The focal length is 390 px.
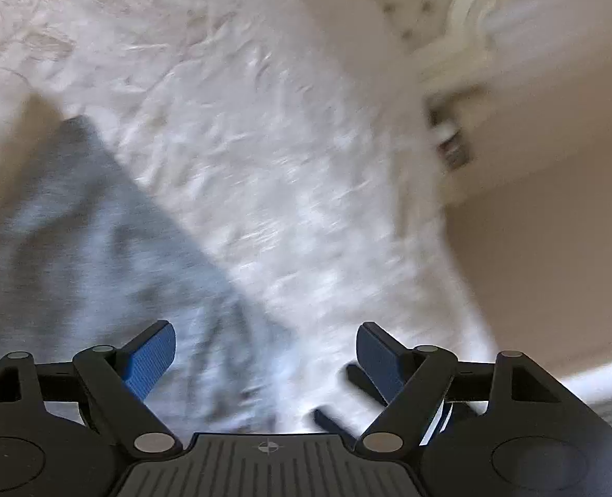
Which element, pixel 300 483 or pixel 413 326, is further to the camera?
pixel 413 326

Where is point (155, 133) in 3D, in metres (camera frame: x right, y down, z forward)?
(-0.150, -0.116, 0.357)

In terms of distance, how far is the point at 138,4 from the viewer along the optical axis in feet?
1.244

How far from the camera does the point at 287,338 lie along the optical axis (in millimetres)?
405

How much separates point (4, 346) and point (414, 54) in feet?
5.736

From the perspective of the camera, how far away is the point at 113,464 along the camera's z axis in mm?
52

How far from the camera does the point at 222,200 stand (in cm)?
40.9

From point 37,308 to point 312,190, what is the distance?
16.87 inches

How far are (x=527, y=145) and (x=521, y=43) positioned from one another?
562 millimetres

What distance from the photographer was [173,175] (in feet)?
1.190

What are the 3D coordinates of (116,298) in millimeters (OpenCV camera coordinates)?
(-136, 36, 253)

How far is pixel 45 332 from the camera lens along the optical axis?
0.671 ft

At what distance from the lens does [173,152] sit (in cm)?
37.0

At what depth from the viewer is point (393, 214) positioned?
82.6cm

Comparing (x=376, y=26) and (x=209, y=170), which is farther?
(x=376, y=26)

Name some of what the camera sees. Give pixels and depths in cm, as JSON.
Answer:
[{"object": "pants", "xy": [89, 247], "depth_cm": 24.5}]

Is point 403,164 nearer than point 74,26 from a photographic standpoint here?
No

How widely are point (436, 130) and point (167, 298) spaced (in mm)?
1668
